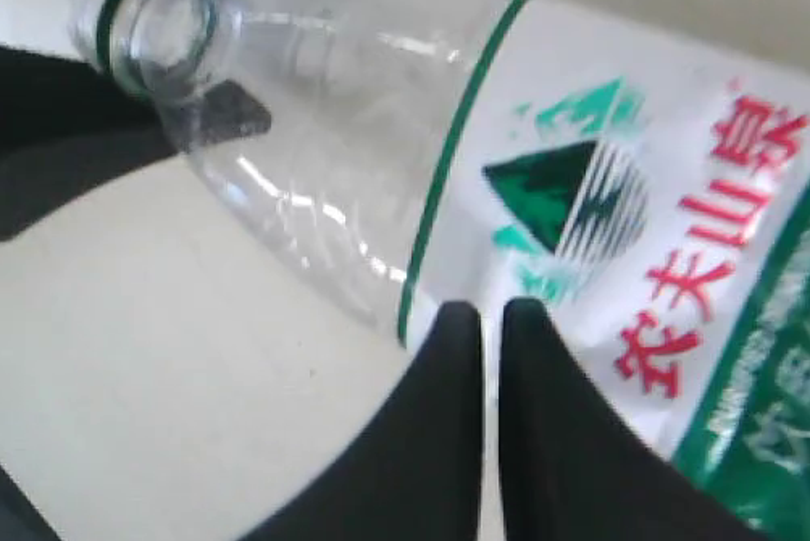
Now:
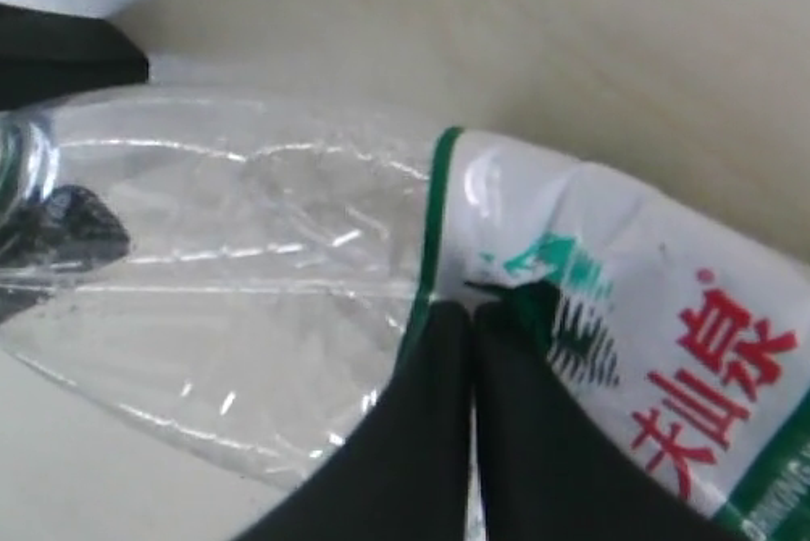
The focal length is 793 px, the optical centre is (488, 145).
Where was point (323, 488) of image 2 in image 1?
on the gripper
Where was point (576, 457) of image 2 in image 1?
on the gripper
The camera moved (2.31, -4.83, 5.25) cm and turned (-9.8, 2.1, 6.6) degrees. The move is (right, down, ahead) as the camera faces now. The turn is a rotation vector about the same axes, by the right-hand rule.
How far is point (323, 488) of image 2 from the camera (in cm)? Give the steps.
Same point in image 1: it moves with the camera, so can't triangulate
Estimated depth ≈ 7.0 cm
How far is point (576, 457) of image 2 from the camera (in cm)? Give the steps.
Same point in image 1: it moves with the camera, so can't triangulate
Estimated depth ≈ 7.6 cm
